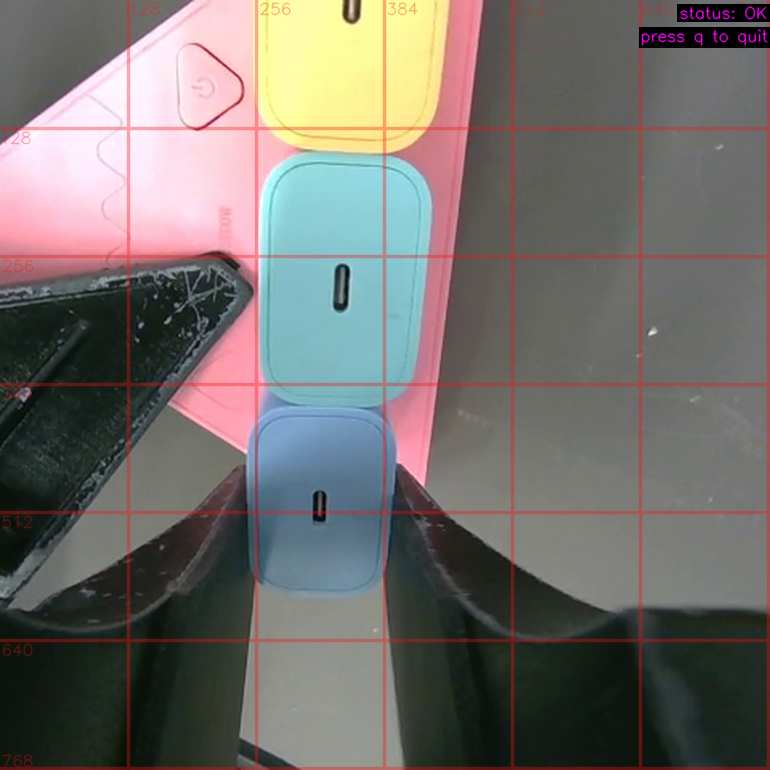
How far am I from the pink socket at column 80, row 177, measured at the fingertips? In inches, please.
3.4
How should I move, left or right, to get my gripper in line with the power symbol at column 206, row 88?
left
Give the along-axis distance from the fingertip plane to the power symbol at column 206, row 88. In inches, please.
2.0
